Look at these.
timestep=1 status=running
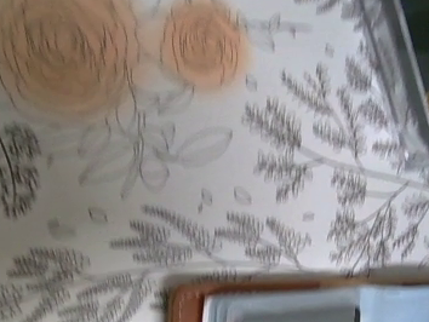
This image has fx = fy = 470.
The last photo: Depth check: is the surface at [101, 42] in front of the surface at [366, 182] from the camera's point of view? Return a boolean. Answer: True
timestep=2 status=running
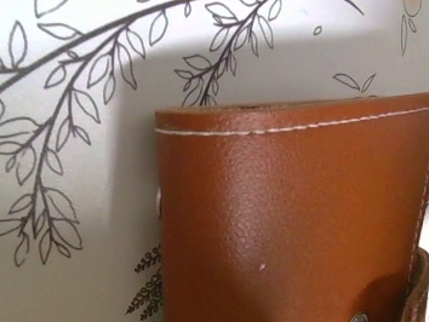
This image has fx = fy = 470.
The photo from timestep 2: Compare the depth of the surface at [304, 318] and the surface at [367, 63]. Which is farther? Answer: surface at [367, 63]
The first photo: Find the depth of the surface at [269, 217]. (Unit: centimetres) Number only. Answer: 15.8
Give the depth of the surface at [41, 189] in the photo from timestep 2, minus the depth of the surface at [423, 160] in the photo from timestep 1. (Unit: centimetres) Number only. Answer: -13.1
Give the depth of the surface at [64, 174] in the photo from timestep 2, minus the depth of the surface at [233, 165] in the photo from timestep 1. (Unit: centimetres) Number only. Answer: -7.9
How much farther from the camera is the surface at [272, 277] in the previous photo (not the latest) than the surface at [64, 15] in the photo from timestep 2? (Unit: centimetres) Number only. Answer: 8.8
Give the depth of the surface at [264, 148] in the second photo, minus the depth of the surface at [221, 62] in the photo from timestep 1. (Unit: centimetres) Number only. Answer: -7.6
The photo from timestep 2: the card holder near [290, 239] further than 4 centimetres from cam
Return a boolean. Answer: True
